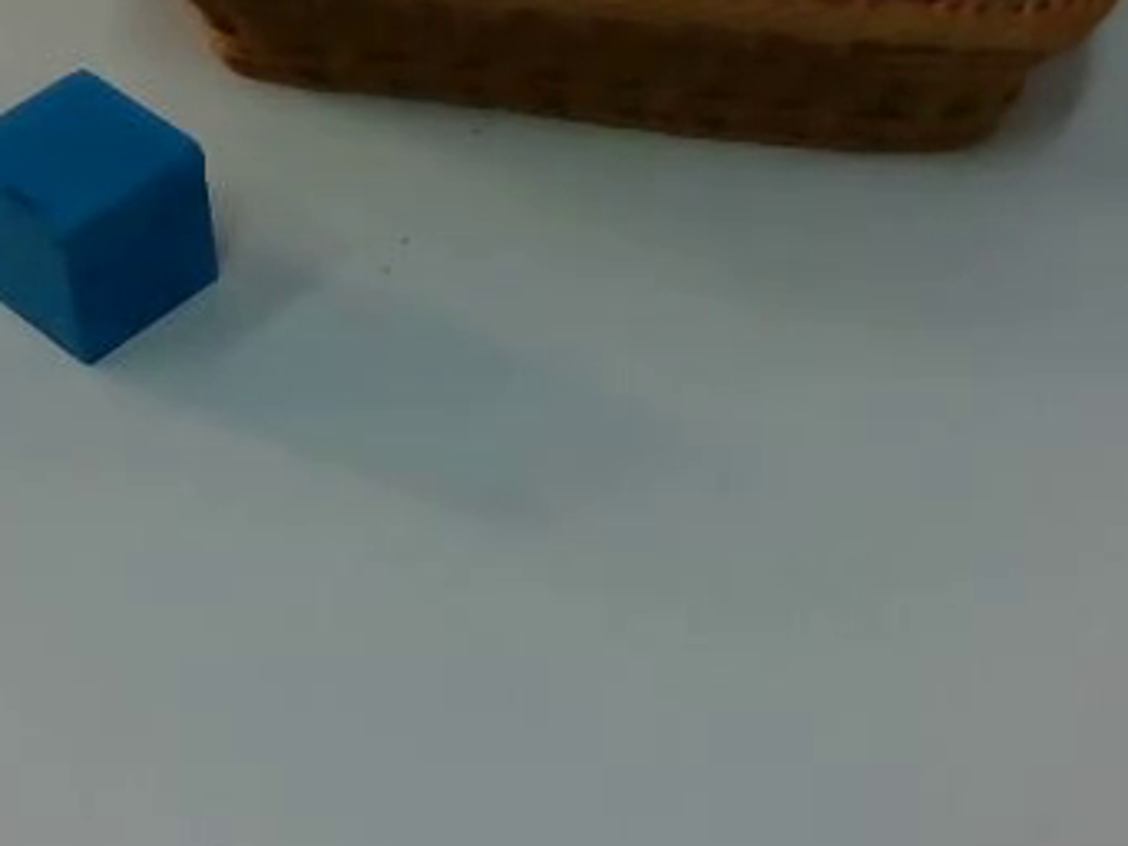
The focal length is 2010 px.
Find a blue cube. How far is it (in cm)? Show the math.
Position in the image: (77, 190)
Edge pixels: (18, 108), (157, 317)
Size in pixels = sqrt((157 - 18)^2 + (317 - 108)^2) = 251 px
Physical size: about 6.7 cm
Depth = focal length * physical size / size in pixels = 2010 * 6.7 / 251 = 53.7 cm
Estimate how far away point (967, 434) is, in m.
0.526
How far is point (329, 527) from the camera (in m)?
0.510
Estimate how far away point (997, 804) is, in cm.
45.2
